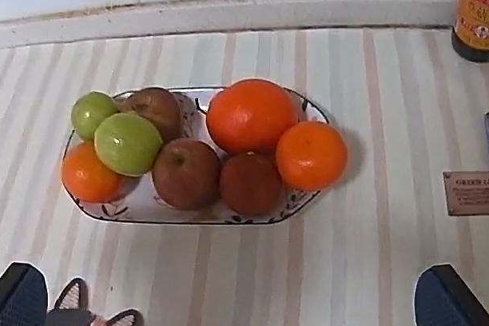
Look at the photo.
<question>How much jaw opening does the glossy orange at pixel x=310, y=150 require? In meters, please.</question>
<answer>~0.062 meters</answer>
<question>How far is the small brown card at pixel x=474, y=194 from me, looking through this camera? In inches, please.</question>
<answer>~17.3 inches</answer>
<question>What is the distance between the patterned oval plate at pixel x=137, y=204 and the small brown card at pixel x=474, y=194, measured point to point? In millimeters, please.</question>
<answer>~332 millimeters</answer>
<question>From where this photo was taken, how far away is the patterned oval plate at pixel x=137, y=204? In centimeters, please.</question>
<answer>~47.8 centimeters</answer>
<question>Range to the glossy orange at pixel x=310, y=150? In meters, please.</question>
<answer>~0.411 meters</answer>
